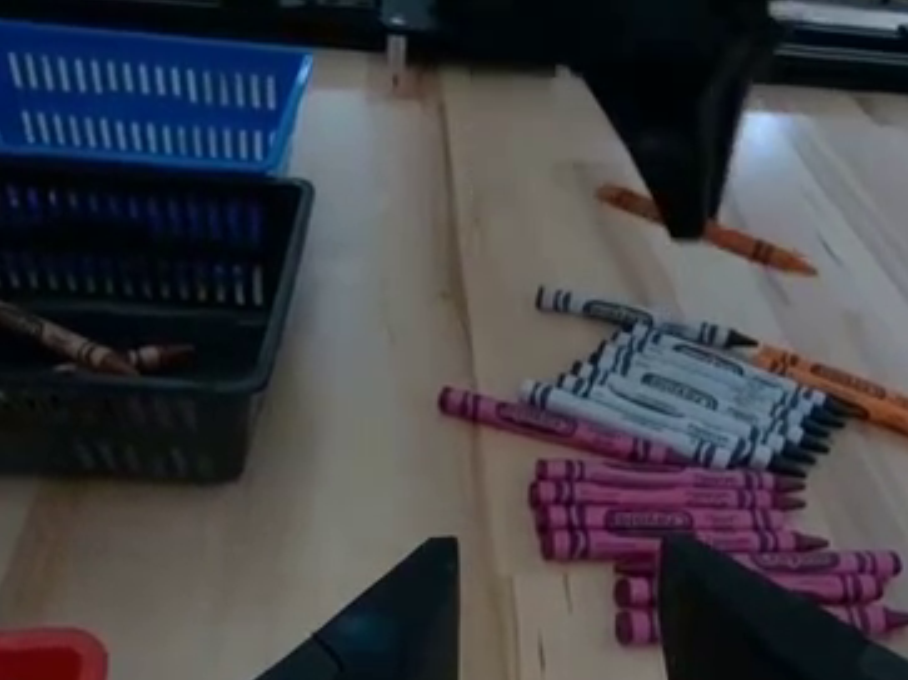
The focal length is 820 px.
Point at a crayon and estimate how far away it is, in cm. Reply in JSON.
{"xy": [469, 406], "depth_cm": 28.3}
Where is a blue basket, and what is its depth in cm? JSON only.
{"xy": [13, 88], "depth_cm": 36.0}
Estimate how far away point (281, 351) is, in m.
0.300
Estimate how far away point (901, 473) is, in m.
0.291
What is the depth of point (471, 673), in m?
0.216
